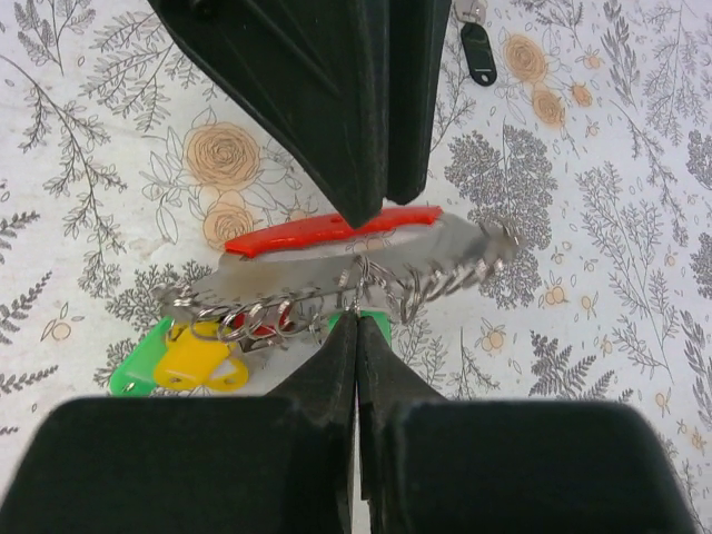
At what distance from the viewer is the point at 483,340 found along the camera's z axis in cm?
26.3

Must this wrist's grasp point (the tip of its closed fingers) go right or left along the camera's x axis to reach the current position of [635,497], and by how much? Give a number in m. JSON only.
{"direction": "right", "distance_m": 0.019}

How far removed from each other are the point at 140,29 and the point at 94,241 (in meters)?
0.120

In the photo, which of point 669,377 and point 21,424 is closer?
point 21,424

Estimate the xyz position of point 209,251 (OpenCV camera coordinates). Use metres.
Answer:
(-0.077, -0.010, 0.222)

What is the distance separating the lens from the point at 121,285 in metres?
0.206

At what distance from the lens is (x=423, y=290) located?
0.163 meters

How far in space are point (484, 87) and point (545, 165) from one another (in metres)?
0.070

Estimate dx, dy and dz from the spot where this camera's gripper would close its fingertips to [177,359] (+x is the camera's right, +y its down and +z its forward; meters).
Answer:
(-0.071, 0.016, 0.020)

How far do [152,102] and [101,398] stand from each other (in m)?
0.234

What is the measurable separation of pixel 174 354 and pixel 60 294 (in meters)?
0.073

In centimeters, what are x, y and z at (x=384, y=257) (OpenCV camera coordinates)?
(0.9, -0.6, 16.8)

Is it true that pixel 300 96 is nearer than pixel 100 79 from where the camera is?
Yes

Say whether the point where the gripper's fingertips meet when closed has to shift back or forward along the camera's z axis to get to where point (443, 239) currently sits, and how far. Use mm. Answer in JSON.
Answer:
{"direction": "forward", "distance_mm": 28}

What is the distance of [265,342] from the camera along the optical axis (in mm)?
171

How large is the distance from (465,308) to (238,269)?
0.465ft

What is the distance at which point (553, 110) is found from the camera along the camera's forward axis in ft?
1.052

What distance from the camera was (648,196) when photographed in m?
0.336

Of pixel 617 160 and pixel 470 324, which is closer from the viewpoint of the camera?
pixel 470 324

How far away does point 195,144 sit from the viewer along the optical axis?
23.0 centimetres

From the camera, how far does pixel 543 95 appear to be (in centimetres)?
32.0

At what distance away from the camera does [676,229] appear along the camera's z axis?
1.112 feet

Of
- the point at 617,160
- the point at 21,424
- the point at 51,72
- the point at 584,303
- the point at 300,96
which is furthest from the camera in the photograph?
the point at 617,160

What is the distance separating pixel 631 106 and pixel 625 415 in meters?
0.403

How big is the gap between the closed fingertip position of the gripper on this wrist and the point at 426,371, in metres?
0.112

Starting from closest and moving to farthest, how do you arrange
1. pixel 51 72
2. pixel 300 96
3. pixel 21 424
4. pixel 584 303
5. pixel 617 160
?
pixel 300 96 → pixel 21 424 → pixel 51 72 → pixel 584 303 → pixel 617 160

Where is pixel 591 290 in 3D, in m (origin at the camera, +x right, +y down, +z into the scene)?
(0.160, 0.013, 0.299)
